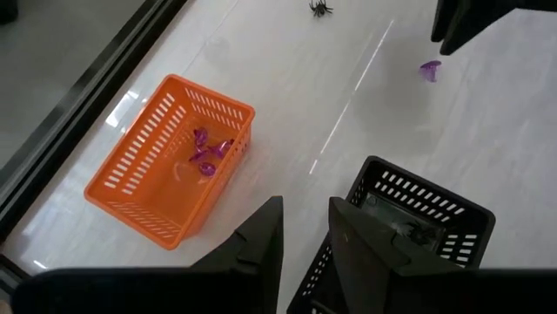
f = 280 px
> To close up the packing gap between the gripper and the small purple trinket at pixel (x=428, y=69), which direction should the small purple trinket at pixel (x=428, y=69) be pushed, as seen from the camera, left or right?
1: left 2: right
1
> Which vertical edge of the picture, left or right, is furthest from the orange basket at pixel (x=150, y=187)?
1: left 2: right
2
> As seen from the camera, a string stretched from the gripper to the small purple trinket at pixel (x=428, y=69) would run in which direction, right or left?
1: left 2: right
2
